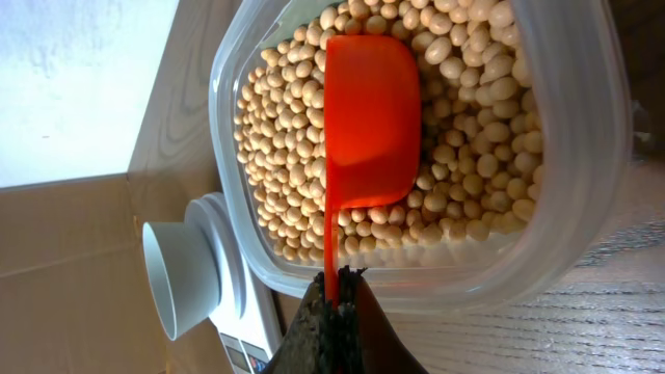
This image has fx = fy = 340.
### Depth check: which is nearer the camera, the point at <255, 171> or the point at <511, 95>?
The point at <511, 95>.

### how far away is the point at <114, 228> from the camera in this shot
About 1.003 m.

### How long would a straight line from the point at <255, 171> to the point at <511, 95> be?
About 0.121 m.

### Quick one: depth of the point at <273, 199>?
About 0.161 m.

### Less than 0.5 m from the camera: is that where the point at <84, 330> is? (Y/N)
N.

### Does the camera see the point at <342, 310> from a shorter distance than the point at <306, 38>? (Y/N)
Y.

